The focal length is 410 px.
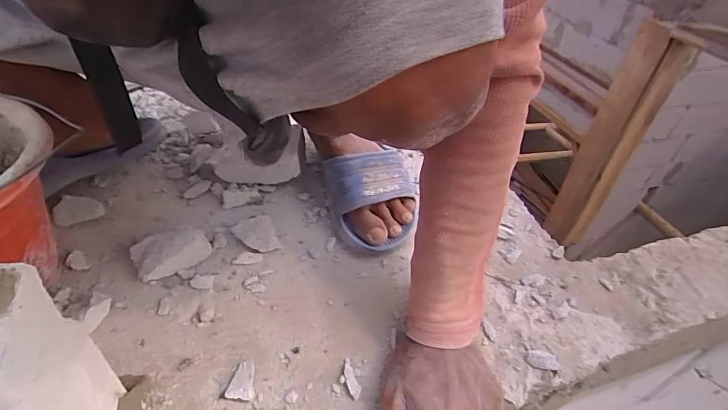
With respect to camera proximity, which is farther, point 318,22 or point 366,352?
point 366,352

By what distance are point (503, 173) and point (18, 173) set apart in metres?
0.387

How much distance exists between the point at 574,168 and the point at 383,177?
2.417 meters

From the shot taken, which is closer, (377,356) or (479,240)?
(479,240)

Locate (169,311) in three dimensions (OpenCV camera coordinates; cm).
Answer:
(-19.9, 10.9, 41.6)

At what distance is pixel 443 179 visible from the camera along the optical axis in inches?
13.50

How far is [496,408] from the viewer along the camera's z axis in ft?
1.188

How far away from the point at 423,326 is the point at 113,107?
1.051 ft

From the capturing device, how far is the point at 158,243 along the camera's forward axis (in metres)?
0.439

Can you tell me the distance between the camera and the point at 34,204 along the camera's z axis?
0.371m

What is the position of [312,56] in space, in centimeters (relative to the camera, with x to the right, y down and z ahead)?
(-1.9, -5.4, 14.9)

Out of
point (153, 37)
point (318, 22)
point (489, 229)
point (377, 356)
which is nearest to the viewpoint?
point (318, 22)

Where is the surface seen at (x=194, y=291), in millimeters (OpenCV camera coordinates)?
(-181, 93, 433)

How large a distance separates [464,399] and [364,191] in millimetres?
254

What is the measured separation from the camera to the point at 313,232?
1.685 ft

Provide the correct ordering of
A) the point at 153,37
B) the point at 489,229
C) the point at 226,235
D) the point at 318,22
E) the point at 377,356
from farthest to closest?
the point at 226,235 > the point at 377,356 > the point at 489,229 > the point at 153,37 > the point at 318,22

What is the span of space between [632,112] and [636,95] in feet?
0.301

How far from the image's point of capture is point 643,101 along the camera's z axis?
6.864 feet

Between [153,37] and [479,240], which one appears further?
[479,240]

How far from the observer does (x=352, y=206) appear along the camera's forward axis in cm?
49.6

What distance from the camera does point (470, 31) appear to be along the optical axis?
0.513 feet

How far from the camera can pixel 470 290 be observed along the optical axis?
39.1cm

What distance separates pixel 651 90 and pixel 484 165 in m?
2.287
